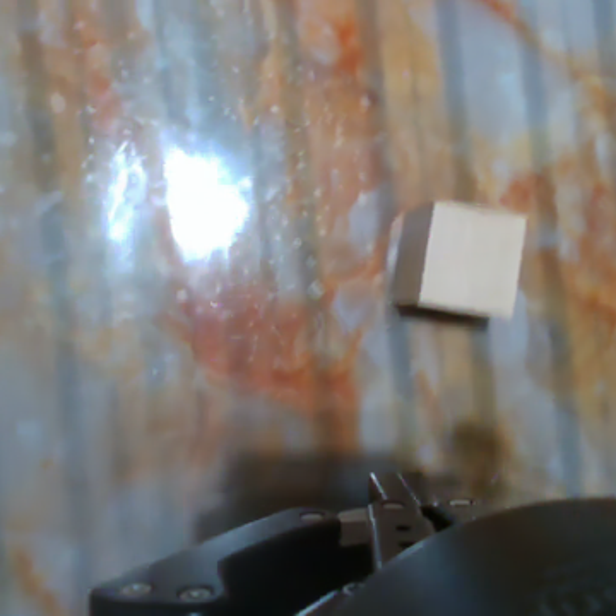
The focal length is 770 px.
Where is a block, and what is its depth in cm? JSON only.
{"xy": [461, 238], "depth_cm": 38.2}
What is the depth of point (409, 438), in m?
0.430
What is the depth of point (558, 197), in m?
0.436
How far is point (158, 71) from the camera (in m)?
0.420
